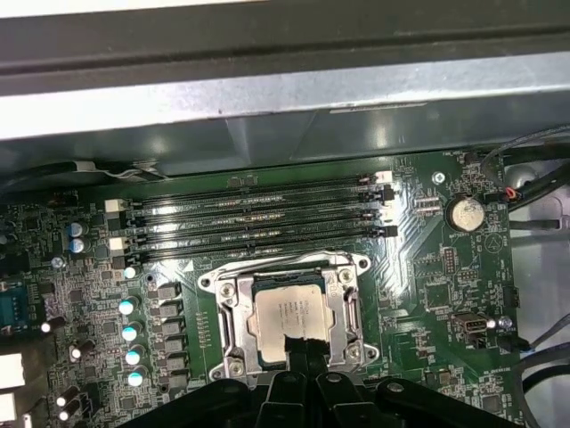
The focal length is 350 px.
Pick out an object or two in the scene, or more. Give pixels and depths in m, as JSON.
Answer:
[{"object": "grey case wall", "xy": [285, 98], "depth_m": 0.060}, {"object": "green motherboard", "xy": [445, 294], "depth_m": 0.221}, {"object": "round coin battery", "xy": [465, 214], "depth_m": 0.214}, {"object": "socket", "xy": [287, 319], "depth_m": 0.206}]

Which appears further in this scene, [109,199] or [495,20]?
[109,199]

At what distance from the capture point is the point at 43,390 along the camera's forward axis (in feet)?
0.654

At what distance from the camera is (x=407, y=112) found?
118 millimetres

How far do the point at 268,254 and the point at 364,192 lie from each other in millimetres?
68

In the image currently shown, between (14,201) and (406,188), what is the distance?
0.760ft

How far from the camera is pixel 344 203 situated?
212 millimetres

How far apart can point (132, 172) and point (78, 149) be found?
0.050 m

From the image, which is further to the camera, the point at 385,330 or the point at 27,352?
the point at 385,330

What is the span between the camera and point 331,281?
0.683 ft

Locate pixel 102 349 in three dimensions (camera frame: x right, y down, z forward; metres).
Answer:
(-0.107, 0.077, 0.207)

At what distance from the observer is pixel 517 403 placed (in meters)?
0.225

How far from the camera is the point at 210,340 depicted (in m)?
0.211

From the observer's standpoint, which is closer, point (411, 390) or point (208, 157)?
point (411, 390)

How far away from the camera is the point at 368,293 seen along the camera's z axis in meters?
0.217

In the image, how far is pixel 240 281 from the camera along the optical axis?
206 mm

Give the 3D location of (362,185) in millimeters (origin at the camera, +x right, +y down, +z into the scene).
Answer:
(47, -20, 211)

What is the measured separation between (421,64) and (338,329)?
0.174m
